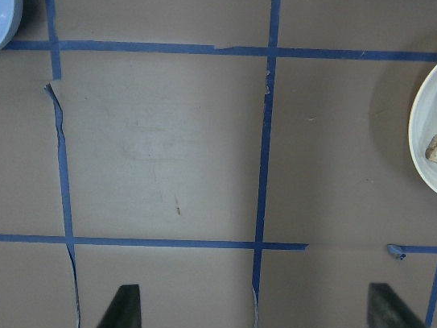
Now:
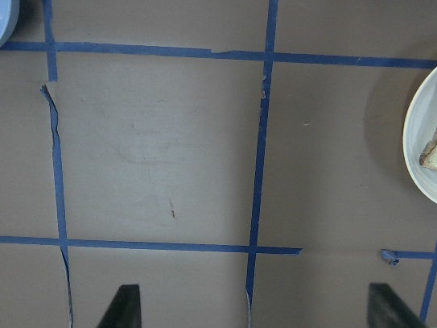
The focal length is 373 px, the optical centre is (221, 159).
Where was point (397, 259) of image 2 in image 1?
[404, 254]
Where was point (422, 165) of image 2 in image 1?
[428, 159]
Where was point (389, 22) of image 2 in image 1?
[393, 15]
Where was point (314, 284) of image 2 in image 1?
[320, 279]
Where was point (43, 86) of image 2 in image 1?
[48, 85]
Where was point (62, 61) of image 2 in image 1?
[66, 60]
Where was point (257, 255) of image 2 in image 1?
[263, 251]
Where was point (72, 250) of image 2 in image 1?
[79, 248]
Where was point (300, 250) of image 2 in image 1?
[306, 245]
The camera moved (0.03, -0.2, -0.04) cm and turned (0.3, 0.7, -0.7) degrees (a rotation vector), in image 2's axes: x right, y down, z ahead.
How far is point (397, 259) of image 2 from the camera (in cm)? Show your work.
Match in image 1: (404, 254)
Lens distortion: small
Corrected for the turn = (404, 254) rotated by (-0.3, -0.7, 0.7) degrees = (397, 258)
Disparity in y = 258 - 259 = -1 px, too small to triangulate
Estimated depth ≈ 48.4 cm
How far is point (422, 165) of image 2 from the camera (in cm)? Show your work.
Match in image 1: (428, 159)
Lens distortion: small
Corrected for the turn = (428, 159) rotated by (-0.3, -0.7, 0.7) degrees = (422, 163)
Disparity in y = 163 - 165 = -2 px, too small to triangulate
Estimated depth ≈ 43.3 cm
